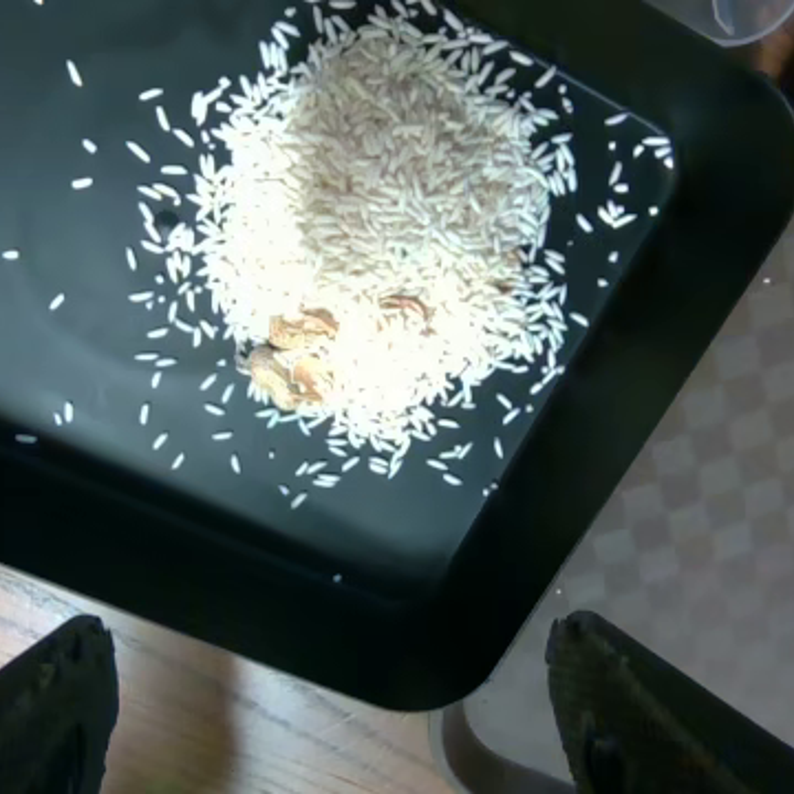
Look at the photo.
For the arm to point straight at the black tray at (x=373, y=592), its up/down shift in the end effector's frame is 3.6 in down.
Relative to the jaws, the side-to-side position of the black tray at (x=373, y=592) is 0.6 in to the right.
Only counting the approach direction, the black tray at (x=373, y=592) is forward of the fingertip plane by 4.6 in.
